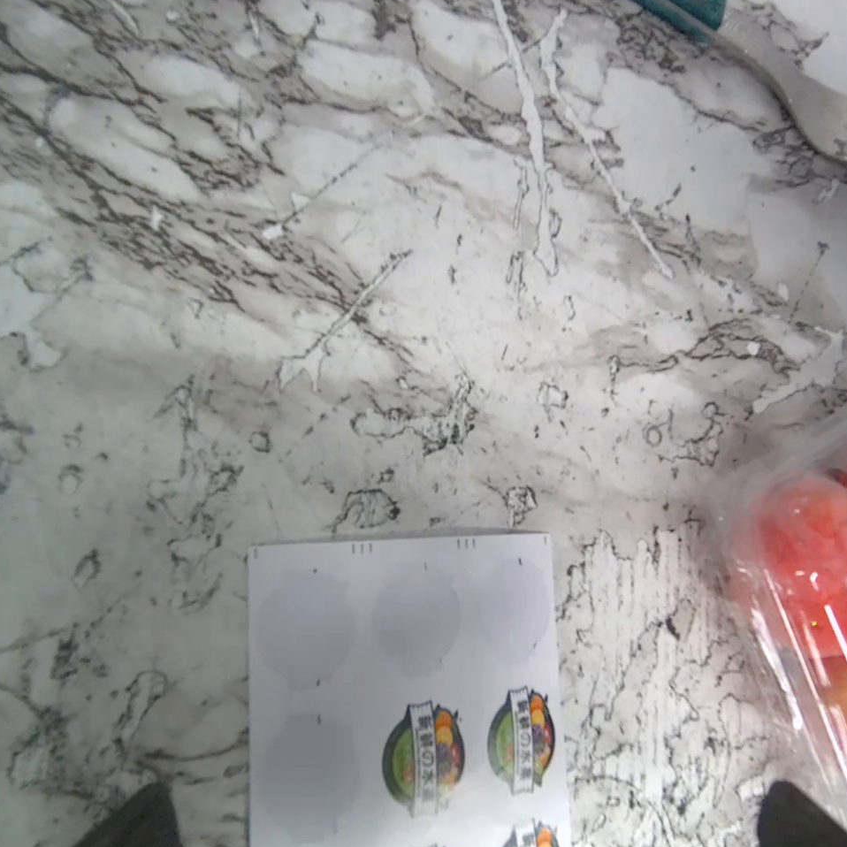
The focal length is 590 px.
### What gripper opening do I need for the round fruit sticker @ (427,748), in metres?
About 0.019 m across.

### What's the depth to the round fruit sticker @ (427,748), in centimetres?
Close to 13.5 cm.

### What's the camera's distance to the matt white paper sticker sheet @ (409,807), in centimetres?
13.2 cm, roughly.

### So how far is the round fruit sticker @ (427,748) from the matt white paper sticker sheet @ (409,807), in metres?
The distance is about 0.012 m.

